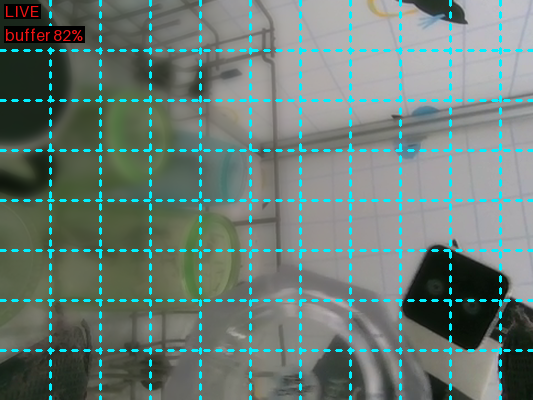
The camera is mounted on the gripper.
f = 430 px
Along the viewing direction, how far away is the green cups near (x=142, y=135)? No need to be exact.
The distance between the lens and the green cups near (x=142, y=135) is 0.30 m.

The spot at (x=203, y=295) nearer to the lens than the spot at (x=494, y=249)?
Yes.

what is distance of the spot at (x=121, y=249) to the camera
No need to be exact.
From the viewpoint of this photo, the spot at (x=121, y=249) is 0.27 m away.

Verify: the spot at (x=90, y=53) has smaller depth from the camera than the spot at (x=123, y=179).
No.

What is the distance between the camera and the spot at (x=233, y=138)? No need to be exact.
Relative to the camera, the spot at (x=233, y=138) sits at a depth of 0.75 m.

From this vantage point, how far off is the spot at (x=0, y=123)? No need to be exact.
The depth at the spot at (x=0, y=123) is 0.20 m.

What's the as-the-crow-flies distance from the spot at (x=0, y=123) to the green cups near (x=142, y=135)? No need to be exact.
As the crow flies, the spot at (x=0, y=123) to the green cups near (x=142, y=135) is 0.11 m.

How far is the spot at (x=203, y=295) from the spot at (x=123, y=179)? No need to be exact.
The actual distance between the spot at (x=203, y=295) and the spot at (x=123, y=179) is close to 0.10 m.

